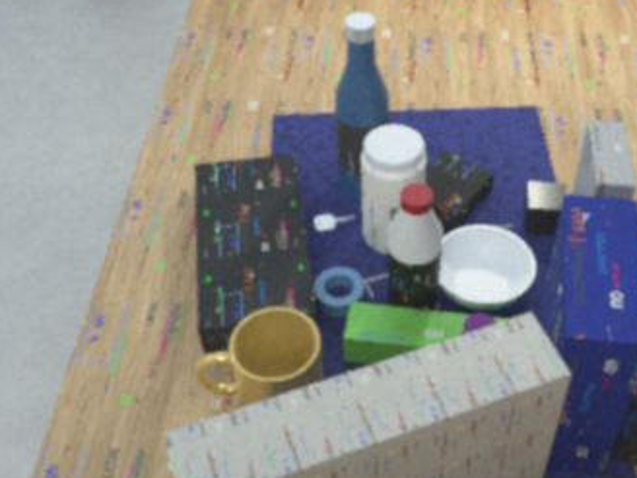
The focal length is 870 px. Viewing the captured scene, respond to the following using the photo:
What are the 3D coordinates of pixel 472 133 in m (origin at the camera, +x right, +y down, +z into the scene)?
(0.198, -0.136, 1.102)

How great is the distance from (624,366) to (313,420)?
0.245 m

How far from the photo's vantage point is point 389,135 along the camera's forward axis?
0.896 meters

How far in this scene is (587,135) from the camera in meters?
0.870

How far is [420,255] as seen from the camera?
32.21 inches

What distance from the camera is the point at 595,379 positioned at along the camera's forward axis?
673mm

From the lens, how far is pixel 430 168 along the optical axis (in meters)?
1.021

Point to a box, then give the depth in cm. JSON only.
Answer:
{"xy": [595, 325], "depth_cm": 64.5}

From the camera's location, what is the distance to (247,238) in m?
0.943

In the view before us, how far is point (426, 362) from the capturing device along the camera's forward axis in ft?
2.044

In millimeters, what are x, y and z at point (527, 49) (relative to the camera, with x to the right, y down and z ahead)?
(297, -270, 1218)

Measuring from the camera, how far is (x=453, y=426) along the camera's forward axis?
60.4cm
